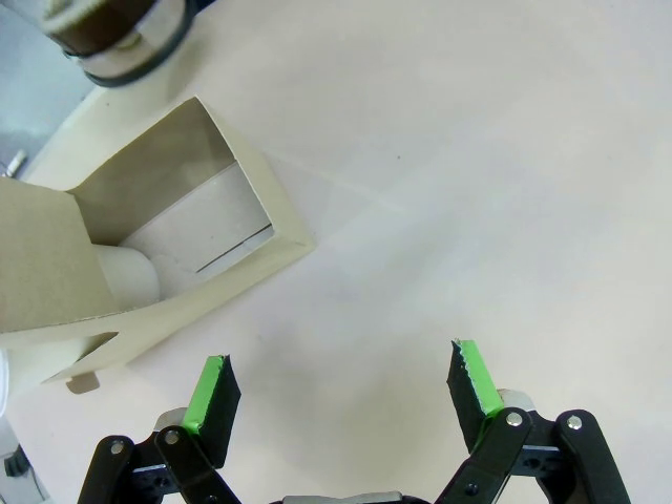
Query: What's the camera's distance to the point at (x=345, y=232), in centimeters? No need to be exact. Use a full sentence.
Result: The depth of the point at (x=345, y=232) is 24 cm.
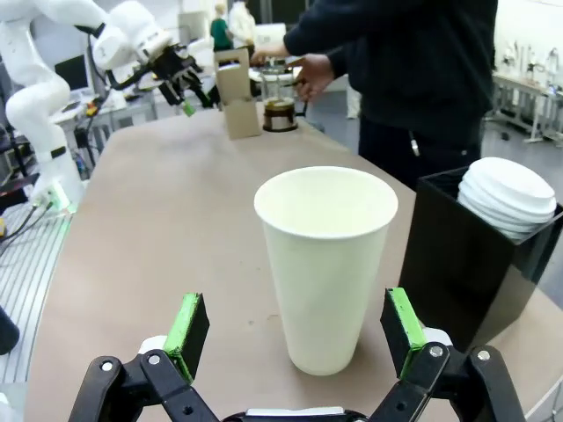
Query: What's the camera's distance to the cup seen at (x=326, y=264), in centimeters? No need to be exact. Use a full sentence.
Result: The depth of the cup seen at (x=326, y=264) is 17 cm.
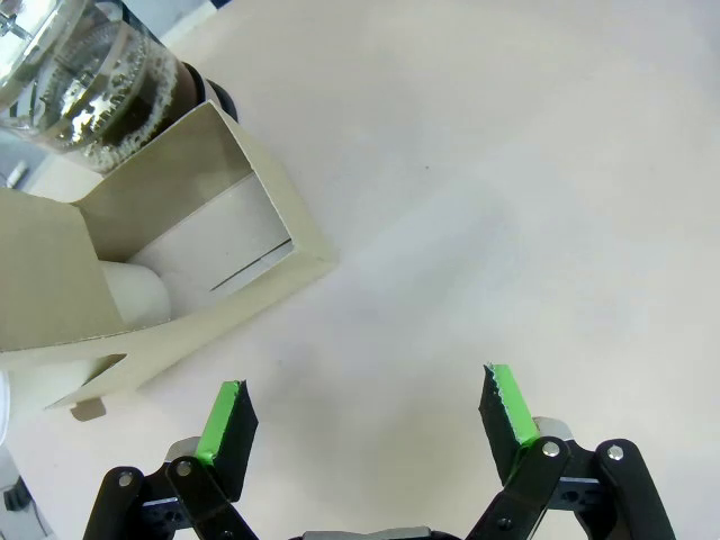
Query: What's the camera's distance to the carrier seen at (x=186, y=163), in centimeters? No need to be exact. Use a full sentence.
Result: The depth of the carrier seen at (x=186, y=163) is 21 cm.
